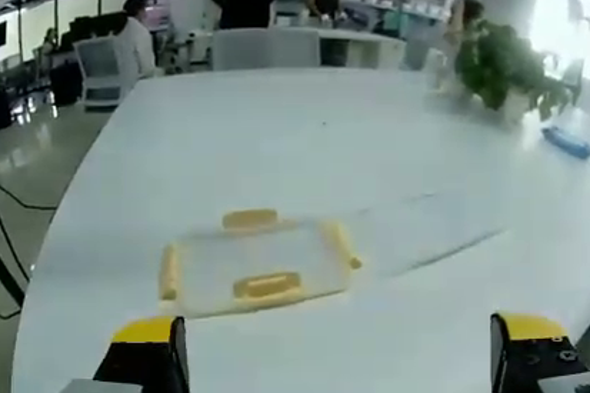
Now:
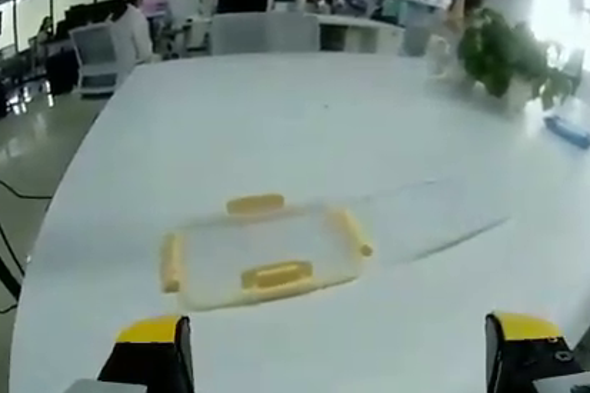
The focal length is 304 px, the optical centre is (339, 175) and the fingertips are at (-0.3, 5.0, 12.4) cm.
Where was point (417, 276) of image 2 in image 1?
[410, 287]
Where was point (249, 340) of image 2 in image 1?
[241, 346]
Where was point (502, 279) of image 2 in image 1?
[497, 287]
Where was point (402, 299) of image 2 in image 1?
[392, 309]
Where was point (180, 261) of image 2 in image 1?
[177, 271]
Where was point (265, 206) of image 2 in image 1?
[258, 220]
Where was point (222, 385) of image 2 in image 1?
[215, 387]
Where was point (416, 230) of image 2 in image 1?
[408, 243]
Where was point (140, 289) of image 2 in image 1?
[138, 296]
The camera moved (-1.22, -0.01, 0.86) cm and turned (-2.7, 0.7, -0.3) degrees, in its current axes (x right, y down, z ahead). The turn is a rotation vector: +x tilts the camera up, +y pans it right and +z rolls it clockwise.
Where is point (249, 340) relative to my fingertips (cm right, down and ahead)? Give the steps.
Match in image 1: (241, 346)
Lens distortion: too large to triangulate
Depth ≈ 20.8 cm
Right of the camera ≈ -7.1 cm
Down from the camera ≈ 13.1 cm
Offset = (right, down, depth) - fingertips = (-7.1, 13.1, 20.8) - (-0.3, 5.0, 12.4) = (-6.8, 8.1, 8.4) cm
Between the fingers? no
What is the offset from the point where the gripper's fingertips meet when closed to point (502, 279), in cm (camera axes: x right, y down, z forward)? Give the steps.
Match in image 1: (497, 287)
Lens distortion: too large to triangulate
Depth ≈ 28.4 cm
Right of the camera ≈ 17.8 cm
Down from the camera ≈ 11.3 cm
Offset = (right, down, depth) - fingertips = (17.8, 11.3, 28.4) - (-0.3, 5.0, 12.4) = (18.1, 6.3, 16.0) cm
Between the fingers? no
